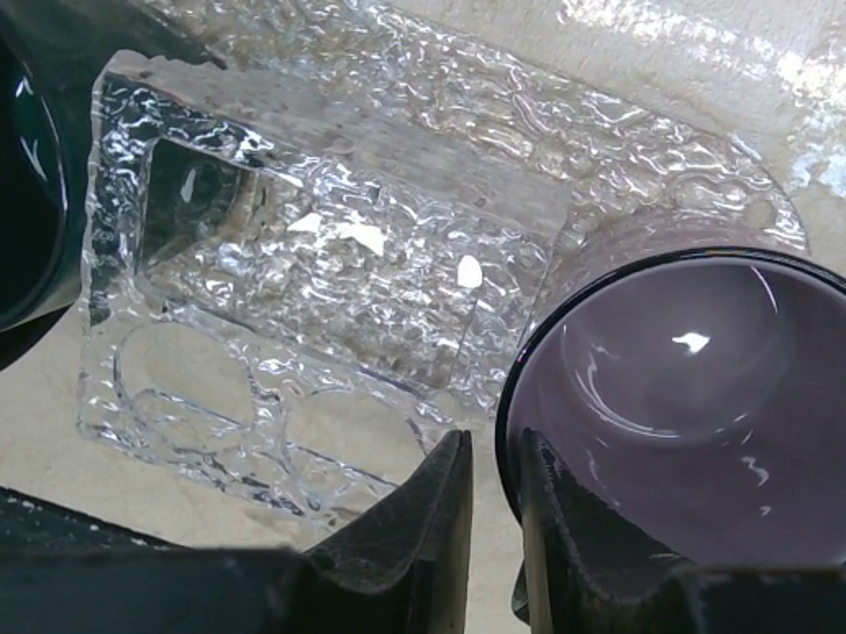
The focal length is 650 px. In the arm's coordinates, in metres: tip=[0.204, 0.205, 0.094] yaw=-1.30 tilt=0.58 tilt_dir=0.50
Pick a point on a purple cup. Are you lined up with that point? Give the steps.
Purple cup: pixel (718, 408)
Spot straight below the gripper: (534, 344)
Offset right in the image ≈ 0.058 m
Offset up in the image ≈ -0.008 m
Image right, in the arm's axes = (cos(yaw), sin(yaw)) = (cos(-1.30), sin(-1.30)) = (0.267, -0.964)
Image up, in the arm's axes = (-sin(yaw), cos(yaw)) = (0.964, 0.267)
Move = offset right × image right + offset up × image up = 0.058 × (0.267, -0.964) + (-0.008) × (0.964, 0.267) = (0.008, -0.058) m
New position = tip + move = (0.204, 0.205) + (0.008, -0.058) = (0.212, 0.147) m
Length of the move = √(0.008² + (-0.058)²) = 0.059 m
Lined up (within 0.02 m)? 0.059 ≥ 0.02, so no
